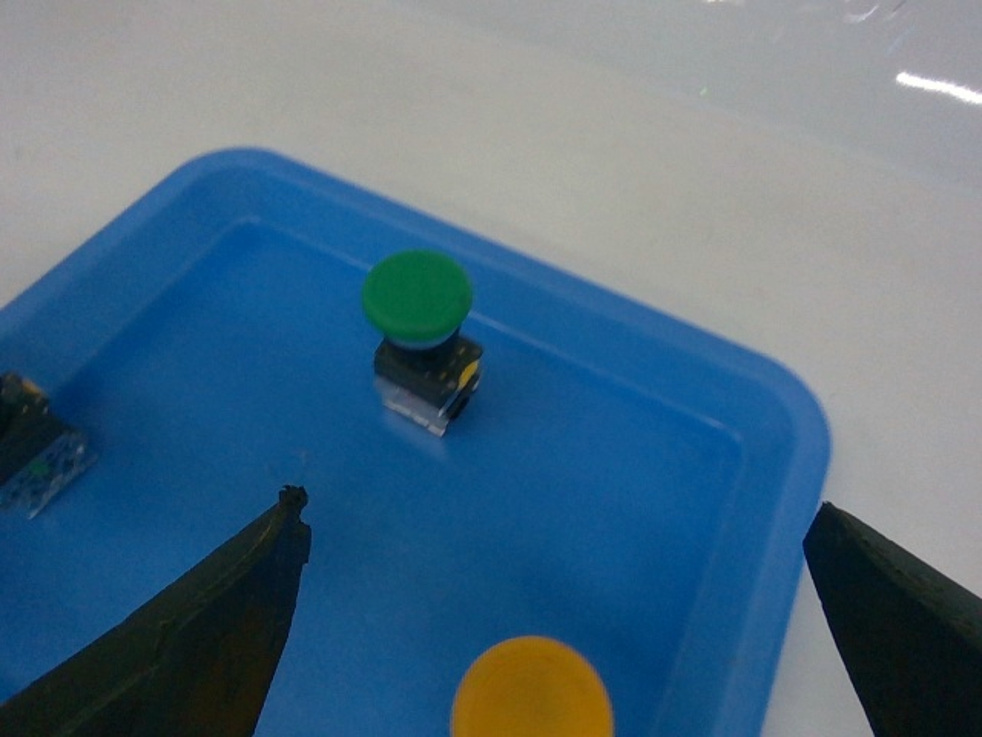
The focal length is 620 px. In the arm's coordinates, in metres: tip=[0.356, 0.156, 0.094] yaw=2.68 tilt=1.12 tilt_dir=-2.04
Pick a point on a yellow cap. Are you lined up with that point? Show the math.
Yellow cap: at (533, 693)
Where the gripper would land if lowered straight down: (517, 667)
Offset right in the image ≈ 0.001 m
Offset up in the image ≈ -0.017 m
Image right, in the arm's axes = (cos(yaw), sin(yaw)) = (cos(2.68), sin(2.68)) = (-0.895, 0.445)
Image up, in the arm's axes = (-sin(yaw), cos(yaw)) = (-0.445, -0.895)
Move = offset right · image right + offset up · image up = 0.001 · (-0.895, 0.445) + (-0.017) · (-0.445, -0.895) = (0.007, 0.016) m
Goal = tip + move = (0.356, 0.156) + (0.007, 0.016) = (0.363, 0.172) m
Distance to move = √(0.007² + 0.016²) = 0.017 m
Lined up (within 0.02 m)? 0.017 < 0.02, so yes
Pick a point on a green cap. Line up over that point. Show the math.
Green cap: at (415, 294)
Where the gripper would land if lowered straight down: (517, 667)
Offset right in the image ≈ -0.040 m
Offset up in the image ≈ 0.107 m
Image right, in the arm's axes = (cos(yaw), sin(yaw)) = (cos(2.68), sin(2.68)) = (-0.895, 0.445)
Image up, in the arm's axes = (-sin(yaw), cos(yaw)) = (-0.445, -0.895)
Move = offset right · image right + offset up · image up = -0.040 · (-0.895, 0.445) + 0.107 · (-0.445, -0.895) = (-0.012, -0.114) m
Goal = tip + move = (0.356, 0.156) + (-0.012, -0.114) = (0.344, 0.042) m
Distance to move = √((-0.012)² + (-0.114)²) = 0.115 m
Lined up before moving (within 0.02 m)? 0.115 ≥ 0.02, so no
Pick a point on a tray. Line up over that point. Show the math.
Tray: at (616, 462)
Where the gripper would land if lowered straight down: (517, 667)
Offset right in the image ≈ 0.043 m
Offset up in the image ≈ 0.083 m
Image right, in the arm's axes = (cos(yaw), sin(yaw)) = (cos(2.68), sin(2.68)) = (-0.895, 0.445)
Image up, in the arm's axes = (-sin(yaw), cos(yaw)) = (-0.445, -0.895)
Move = offset right · image right + offset up · image up = 0.043 · (-0.895, 0.445) + 0.083 · (-0.445, -0.895) = (-0.075, -0.055) m
Goal = tip + move = (0.356, 0.156) + (-0.075, -0.055) = (0.281, 0.101) m
Distance to move = √((-0.075)² + (-0.055)²) = 0.093 m
Lined up before moving (within 0.02 m)? 0.093 ≥ 0.02, so no
